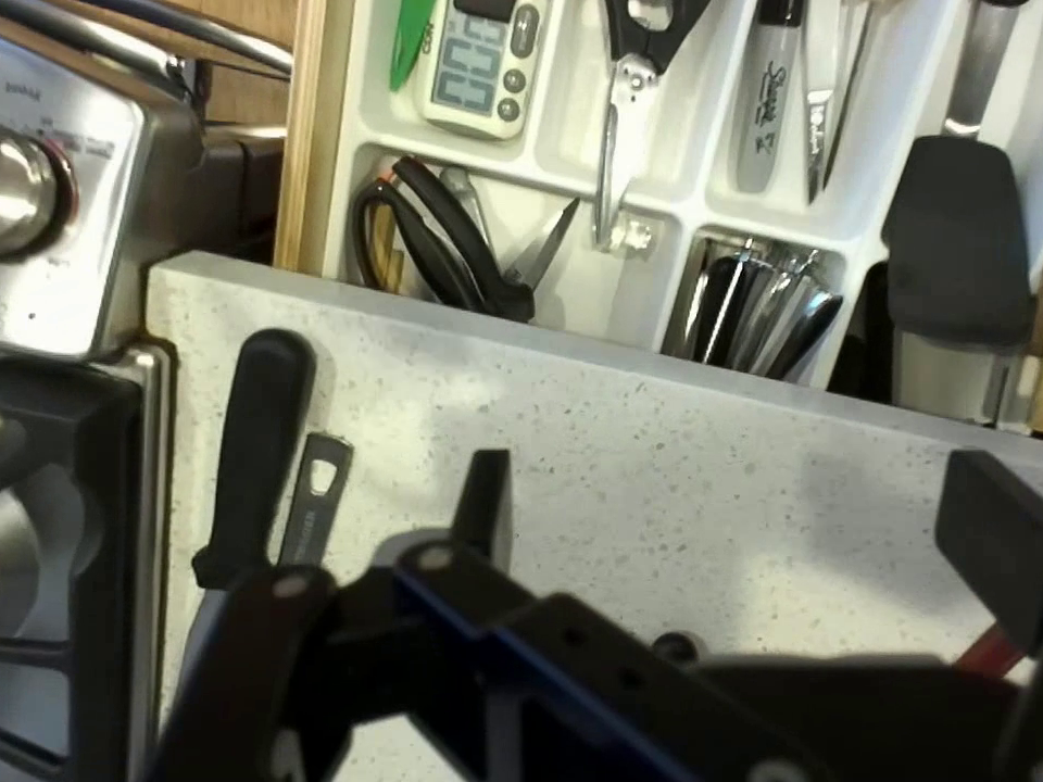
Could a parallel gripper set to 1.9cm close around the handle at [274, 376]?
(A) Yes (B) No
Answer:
(B)
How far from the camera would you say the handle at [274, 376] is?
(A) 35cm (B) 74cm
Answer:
(A)
